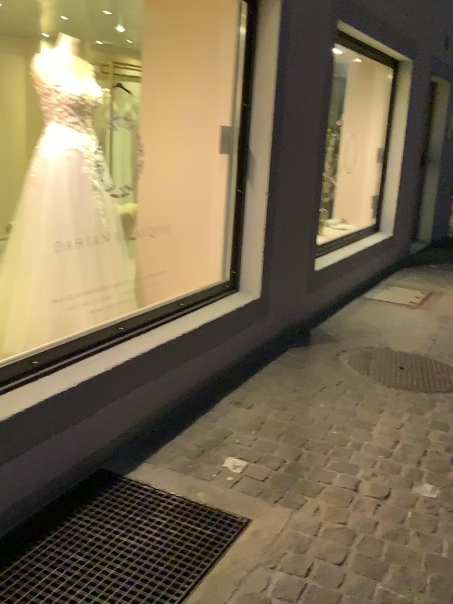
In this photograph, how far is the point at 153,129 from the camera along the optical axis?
389 cm

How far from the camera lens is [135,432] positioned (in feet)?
9.46

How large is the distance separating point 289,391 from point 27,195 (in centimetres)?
170

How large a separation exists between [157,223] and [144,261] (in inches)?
9.5

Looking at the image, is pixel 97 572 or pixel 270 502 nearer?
pixel 97 572

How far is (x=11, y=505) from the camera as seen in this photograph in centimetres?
223

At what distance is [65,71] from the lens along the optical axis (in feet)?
11.0

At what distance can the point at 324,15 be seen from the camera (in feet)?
13.4

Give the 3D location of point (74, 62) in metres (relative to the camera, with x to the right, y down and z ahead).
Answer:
(-0.77, -1.22, 3.34)

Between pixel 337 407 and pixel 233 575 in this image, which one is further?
pixel 337 407

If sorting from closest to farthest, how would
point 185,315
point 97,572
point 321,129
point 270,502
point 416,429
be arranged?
point 97,572, point 270,502, point 416,429, point 185,315, point 321,129

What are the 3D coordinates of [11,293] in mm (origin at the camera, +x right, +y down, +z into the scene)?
(-1127, -44, 3504)

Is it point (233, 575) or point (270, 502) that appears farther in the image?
point (270, 502)

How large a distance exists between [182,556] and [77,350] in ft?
3.04

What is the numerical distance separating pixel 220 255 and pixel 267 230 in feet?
1.06

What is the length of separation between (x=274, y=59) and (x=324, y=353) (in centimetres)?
174

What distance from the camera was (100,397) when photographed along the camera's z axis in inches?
103

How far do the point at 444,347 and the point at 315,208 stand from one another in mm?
1223

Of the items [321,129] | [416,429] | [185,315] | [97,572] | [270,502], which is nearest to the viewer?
[97,572]

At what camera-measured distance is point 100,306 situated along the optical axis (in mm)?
3490

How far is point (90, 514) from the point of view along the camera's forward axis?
2319 millimetres

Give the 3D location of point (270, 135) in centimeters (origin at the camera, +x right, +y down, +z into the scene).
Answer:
(25, -93, 371)

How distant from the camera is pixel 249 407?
10.7 ft
